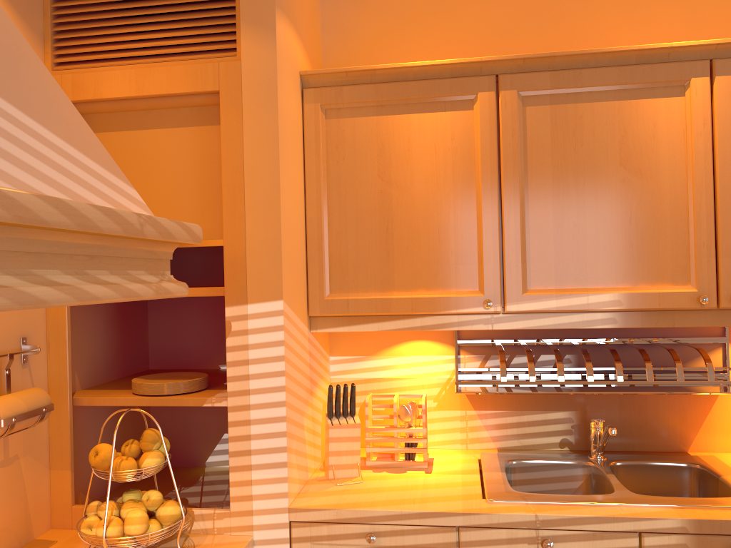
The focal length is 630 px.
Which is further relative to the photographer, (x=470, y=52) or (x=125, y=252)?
(x=470, y=52)

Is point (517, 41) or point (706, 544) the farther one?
point (517, 41)

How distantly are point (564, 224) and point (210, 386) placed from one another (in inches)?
46.6

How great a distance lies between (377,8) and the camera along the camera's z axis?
2.28 metres

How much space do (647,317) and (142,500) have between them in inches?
58.1

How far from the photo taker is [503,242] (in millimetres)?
1889

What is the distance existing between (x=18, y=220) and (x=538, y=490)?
1.82 metres

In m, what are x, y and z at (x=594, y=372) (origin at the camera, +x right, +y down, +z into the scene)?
(0.78, 0.34, 2.17)

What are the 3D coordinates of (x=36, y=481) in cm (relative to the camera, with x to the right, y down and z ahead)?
(-91, 57, 175)

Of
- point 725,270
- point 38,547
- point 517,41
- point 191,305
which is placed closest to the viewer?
point 38,547

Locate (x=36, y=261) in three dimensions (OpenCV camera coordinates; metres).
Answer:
(-0.40, -0.02, 0.77)

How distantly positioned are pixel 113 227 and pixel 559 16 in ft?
6.09

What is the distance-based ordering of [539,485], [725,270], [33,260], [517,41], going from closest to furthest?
[33,260] → [725,270] → [539,485] → [517,41]

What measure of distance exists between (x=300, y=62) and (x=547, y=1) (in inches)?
35.6

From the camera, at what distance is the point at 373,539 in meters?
1.65

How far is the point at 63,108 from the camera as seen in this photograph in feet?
3.29

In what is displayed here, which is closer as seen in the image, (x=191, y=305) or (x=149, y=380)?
(x=149, y=380)

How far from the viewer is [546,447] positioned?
86.1 inches

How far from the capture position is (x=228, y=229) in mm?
1731

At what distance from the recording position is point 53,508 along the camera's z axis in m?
1.81

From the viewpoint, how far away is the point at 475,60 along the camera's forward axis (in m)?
1.88

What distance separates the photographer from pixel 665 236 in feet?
6.00

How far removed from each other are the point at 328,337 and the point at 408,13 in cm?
119
